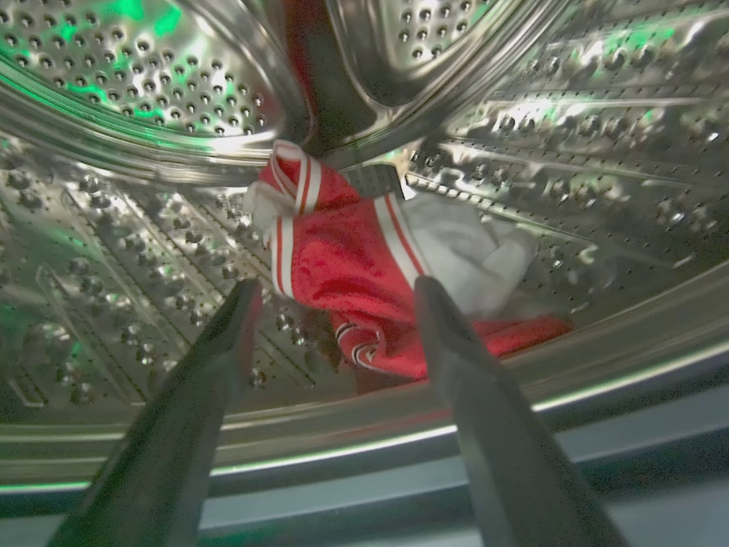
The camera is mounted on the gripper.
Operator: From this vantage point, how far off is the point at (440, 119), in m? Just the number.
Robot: 0.363
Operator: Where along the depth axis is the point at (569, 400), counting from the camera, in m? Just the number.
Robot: 0.142
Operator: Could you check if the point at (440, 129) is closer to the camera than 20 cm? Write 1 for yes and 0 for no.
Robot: 0
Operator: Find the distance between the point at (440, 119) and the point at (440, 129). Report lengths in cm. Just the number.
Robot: 1.0
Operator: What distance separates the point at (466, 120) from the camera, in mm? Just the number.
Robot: 347
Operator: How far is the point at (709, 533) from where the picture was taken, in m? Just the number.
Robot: 0.106
